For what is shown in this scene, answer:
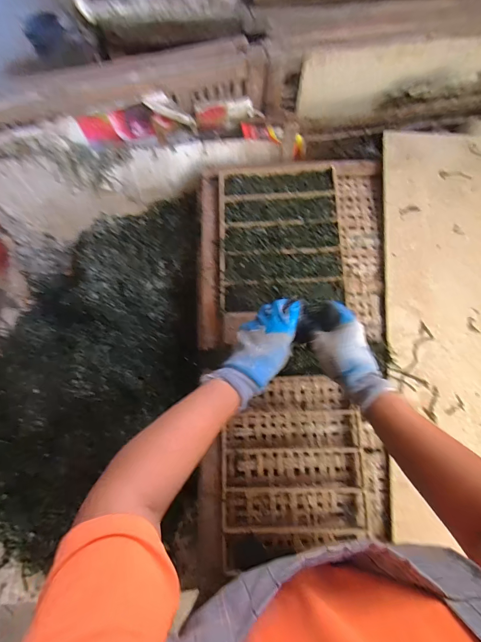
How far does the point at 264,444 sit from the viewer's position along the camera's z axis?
0.557 metres

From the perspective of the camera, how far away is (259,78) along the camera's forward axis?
2.203 ft

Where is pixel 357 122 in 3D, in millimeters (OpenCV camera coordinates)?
(259, -436, 709)

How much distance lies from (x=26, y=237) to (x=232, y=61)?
649 mm

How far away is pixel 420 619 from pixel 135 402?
482mm

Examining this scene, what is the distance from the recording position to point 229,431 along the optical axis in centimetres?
56.4

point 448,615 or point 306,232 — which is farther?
point 306,232

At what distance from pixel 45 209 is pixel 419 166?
0.863 m

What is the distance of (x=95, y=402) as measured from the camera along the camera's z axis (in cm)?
53.4

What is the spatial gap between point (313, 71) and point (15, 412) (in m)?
0.862

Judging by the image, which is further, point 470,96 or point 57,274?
point 57,274

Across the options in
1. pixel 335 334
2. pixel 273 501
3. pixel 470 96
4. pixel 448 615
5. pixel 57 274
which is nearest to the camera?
pixel 448 615

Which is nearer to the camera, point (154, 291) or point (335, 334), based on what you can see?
point (335, 334)

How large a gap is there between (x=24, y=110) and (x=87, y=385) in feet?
1.840

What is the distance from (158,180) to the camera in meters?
0.734

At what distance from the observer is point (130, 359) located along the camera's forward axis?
24.14 inches

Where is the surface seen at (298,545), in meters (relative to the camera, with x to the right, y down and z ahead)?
(0.094, 0.363, 0.520)

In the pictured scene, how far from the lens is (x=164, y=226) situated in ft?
2.516

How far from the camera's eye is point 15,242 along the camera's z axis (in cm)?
83.9

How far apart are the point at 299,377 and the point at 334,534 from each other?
0.256 meters

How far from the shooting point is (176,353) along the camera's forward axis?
66.9cm

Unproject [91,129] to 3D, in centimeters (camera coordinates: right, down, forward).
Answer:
(-31.3, -40.1, 67.4)

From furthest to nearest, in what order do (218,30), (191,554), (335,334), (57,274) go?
(218,30)
(57,274)
(191,554)
(335,334)
